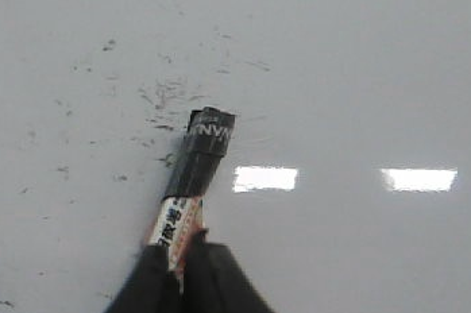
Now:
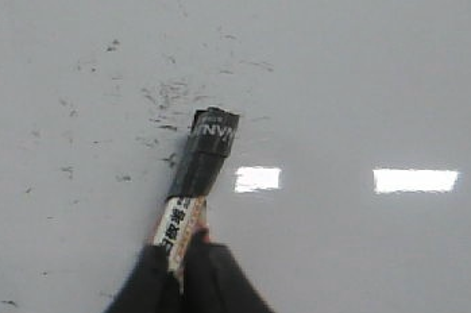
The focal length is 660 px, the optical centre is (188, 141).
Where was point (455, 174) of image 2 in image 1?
[452, 174]
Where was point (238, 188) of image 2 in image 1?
[235, 188]
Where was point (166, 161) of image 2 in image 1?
[162, 161]
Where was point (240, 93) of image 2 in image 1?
[237, 93]
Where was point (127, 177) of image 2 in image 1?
[123, 177]
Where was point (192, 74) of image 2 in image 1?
[188, 74]
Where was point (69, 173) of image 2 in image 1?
[65, 173]
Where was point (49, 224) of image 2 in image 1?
[45, 224]
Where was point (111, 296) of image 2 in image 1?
[107, 296]
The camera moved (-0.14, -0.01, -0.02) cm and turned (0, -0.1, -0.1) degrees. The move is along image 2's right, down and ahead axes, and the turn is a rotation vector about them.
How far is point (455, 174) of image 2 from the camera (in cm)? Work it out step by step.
Match in image 1: (452, 174)
Lens distortion: small
Without the rotation = (452, 174) rotated by (0, 0.1, 0.1) degrees = (453, 174)
Parallax in x = 453 − 455 = -2 px, too small to triangulate
Estimated depth ≈ 32.3 cm
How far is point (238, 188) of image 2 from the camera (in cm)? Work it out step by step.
Match in image 1: (235, 188)
Lens distortion: small
Without the rotation = (235, 188) rotated by (0, 0.1, 0.1) degrees = (236, 188)
Parallax in x = 236 − 238 = -2 px, too small to triangulate
Estimated depth ≈ 32.3 cm
